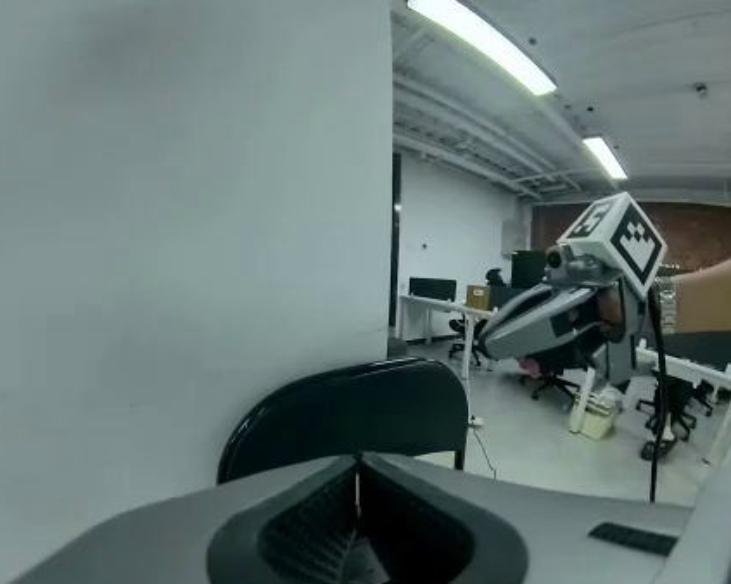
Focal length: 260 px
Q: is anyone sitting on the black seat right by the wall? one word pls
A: No
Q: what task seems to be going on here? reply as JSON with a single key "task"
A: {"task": "unclear, someone is holding up a gripper device in an office, no object being handled in view"}
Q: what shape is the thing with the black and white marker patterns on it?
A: a cube
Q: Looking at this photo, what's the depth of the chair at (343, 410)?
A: Seen from the camera, the chair at (343, 410) lies at a depth of 32.0 centimetres.
